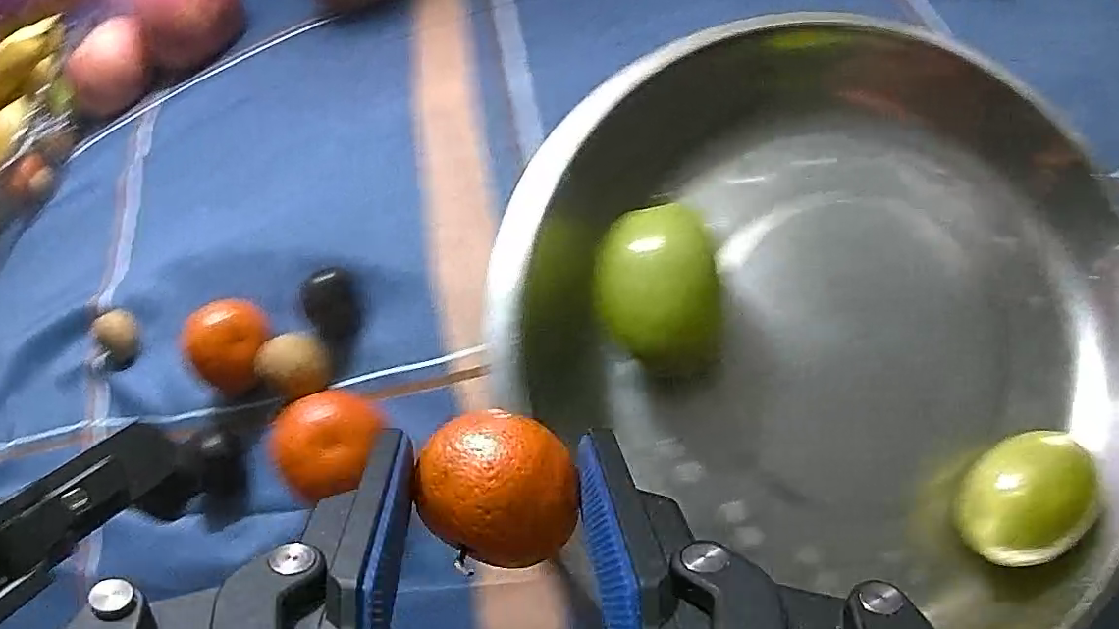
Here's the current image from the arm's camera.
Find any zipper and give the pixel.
I can't see the zipper here.
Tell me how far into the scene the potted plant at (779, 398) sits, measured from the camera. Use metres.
The camera can't see the potted plant from here.
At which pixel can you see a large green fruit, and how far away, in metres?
(657, 290), 0.161 metres
